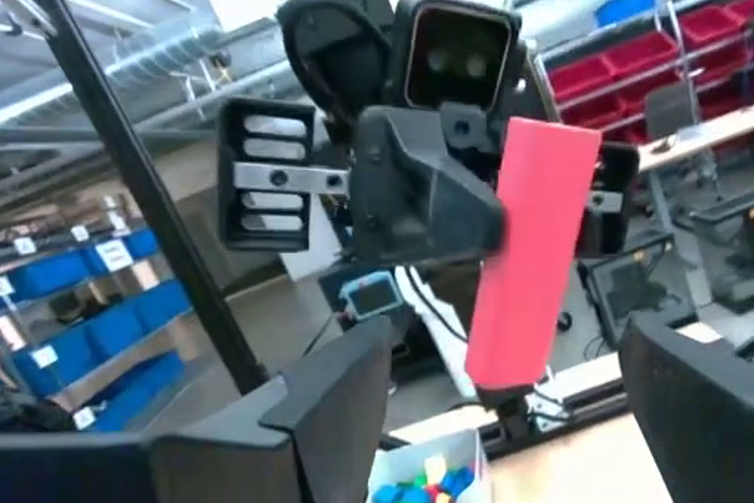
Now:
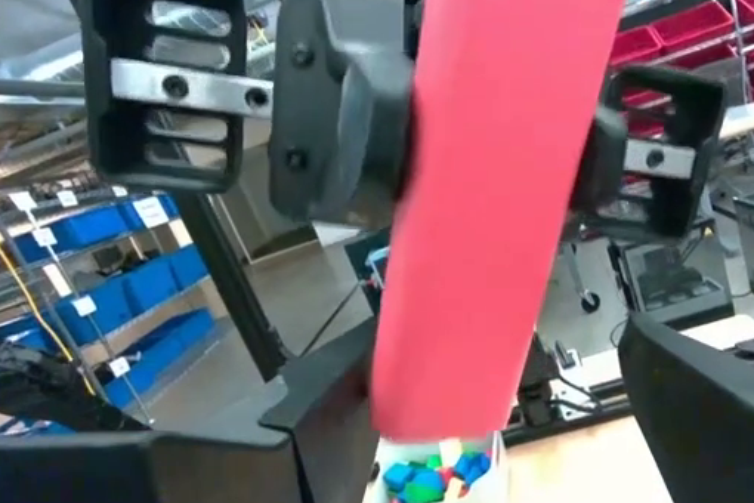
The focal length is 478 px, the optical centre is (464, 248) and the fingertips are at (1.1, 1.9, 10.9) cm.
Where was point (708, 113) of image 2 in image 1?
[626, 168]
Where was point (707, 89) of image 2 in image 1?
[623, 153]
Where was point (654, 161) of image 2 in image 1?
[597, 202]
